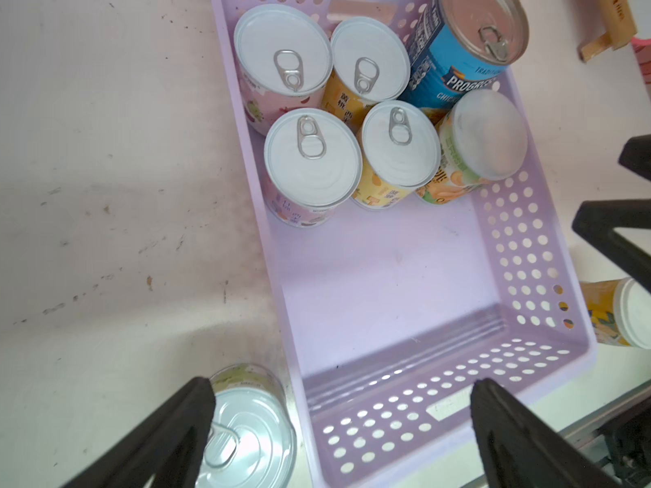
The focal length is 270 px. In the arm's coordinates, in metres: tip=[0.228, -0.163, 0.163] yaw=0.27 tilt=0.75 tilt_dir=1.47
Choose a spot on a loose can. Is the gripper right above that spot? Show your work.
Loose can: pixel (253, 421)
Spot straight below the gripper: (299, 354)
Offset right in the picture ~ -0.026 m
Offset up in the picture ~ -0.037 m
Picture right, in the arm's axes = (cos(yaw), sin(yaw)) = (cos(0.27), sin(0.27)) = (0.964, 0.267)
Picture up, in the arm's axes = (-sin(yaw), cos(yaw)) = (-0.267, 0.964)
Move = offset right * picture right + offset up * picture up = -0.026 * (0.964, 0.267) + (-0.037) * (-0.267, 0.964) = (-0.015, -0.043) m
New position = tip + move = (0.228, -0.163) + (-0.015, -0.043) = (0.213, -0.206) m
Distance to move = sqrt((-0.015)**2 + (-0.043)**2) = 0.046 m
Lined up (within 0.02 m)? 0.046 >= 0.02, so no
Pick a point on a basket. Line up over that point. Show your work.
Basket: pixel (515, 253)
Spot straight below the gripper: (299, 354)
Offset right in the picture ~ 0.235 m
Offset up in the picture ~ 0.076 m
Picture right, in the arm's axes = (cos(yaw), sin(yaw)) = (cos(0.27), sin(0.27)) = (0.964, 0.267)
Picture up, in the arm's axes = (-sin(yaw), cos(yaw)) = (-0.267, 0.964)
Move = offset right * picture right + offset up * picture up = 0.235 * (0.964, 0.267) + 0.076 * (-0.267, 0.964) = (0.206, 0.136) m
New position = tip + move = (0.228, -0.163) + (0.206, 0.136) = (0.434, -0.027) m
Distance to move = sqrt(0.206**2 + 0.136**2) = 0.247 m
Already lined up (within 0.02 m)? 0.247 >= 0.02, so no
